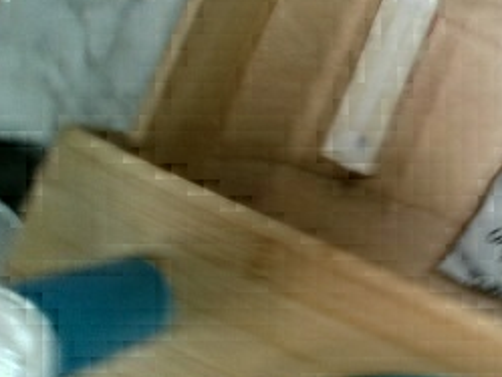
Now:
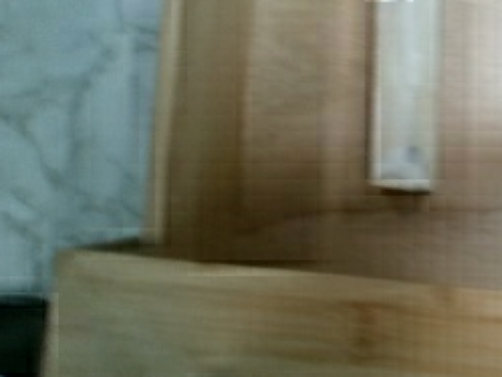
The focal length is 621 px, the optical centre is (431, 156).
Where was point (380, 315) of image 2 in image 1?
[276, 250]
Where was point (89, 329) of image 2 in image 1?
[70, 187]
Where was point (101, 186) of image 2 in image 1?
[125, 82]
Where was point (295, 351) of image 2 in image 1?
[207, 255]
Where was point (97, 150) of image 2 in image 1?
[131, 52]
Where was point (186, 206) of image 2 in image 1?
[173, 122]
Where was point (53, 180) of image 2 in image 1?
[89, 64]
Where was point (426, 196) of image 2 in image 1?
[367, 178]
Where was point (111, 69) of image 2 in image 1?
out of view
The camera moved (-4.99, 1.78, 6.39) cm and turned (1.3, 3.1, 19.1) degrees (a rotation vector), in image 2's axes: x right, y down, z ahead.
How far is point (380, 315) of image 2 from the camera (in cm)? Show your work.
Same point in image 1: (276, 250)
Lens distortion: small
Without the rotation = (276, 250) rotated by (-1.3, -3.1, -19.1) degrees = (282, 318)
Disparity in x = 282 - 380 = -98 px
Pixels from centre = 282 - 431 = -149 px
Depth = (focal length × move right - pixels from centre × move ahead) / disparity = (621 × (-4.99) - (-149) × 6.39) / (-98) = (-3098.79 - (-952.11)) / (-98) = -2146.68 / (-98) = 21.9 cm
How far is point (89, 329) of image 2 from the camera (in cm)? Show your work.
Same point in image 1: (70, 187)
Lens distortion: small
Without the rotation = (70, 187) rotated by (-1.3, -3.1, -19.1) degrees = (57, 329)
Disparity in x = 57 - 89 = -32 px
Pixels from centre = 57 - 431 = -374 px
Depth = (focal length × move right - pixels from centre × move ahead) / disparity = (621 × (-4.99) - (-374) × 6.39) / (-32) = (-3098.79 - (-2389.86)) / (-32) = -708.93 / (-32) = 22.2 cm
